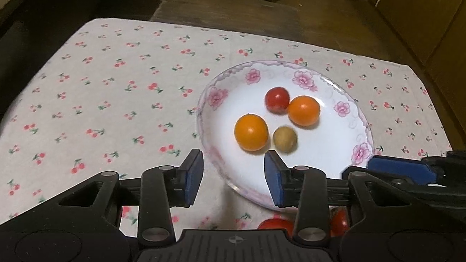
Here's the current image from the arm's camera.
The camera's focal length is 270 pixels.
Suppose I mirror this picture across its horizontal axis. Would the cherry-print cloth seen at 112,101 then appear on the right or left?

Left

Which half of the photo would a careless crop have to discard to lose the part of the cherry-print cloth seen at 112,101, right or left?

Left

